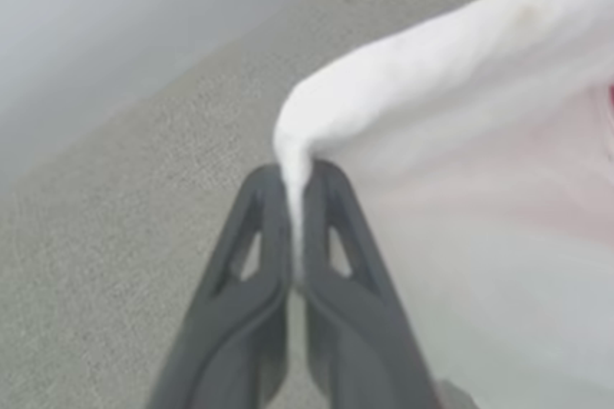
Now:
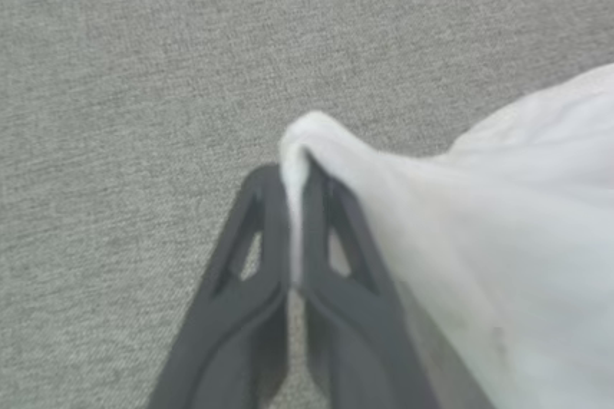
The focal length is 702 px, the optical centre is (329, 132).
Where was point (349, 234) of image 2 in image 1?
on the gripper
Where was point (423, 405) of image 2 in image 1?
on the gripper
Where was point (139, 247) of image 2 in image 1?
out of view
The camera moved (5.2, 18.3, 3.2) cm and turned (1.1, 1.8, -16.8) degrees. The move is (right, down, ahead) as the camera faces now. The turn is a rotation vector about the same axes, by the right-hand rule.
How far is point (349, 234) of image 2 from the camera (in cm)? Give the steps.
Same point in image 1: it moves with the camera, so can't triangulate
Depth by eye ≈ 9.0 cm
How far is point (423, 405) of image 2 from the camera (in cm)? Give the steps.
Same point in image 1: it moves with the camera, so can't triangulate
Depth by eye ≈ 6.7 cm
